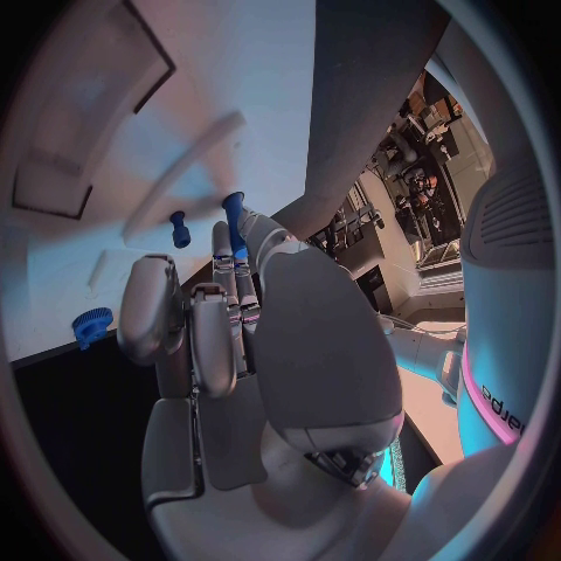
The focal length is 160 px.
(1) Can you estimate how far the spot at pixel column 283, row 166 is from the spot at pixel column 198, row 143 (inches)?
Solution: 3.6in
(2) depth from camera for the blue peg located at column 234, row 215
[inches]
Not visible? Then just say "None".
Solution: 5.1in
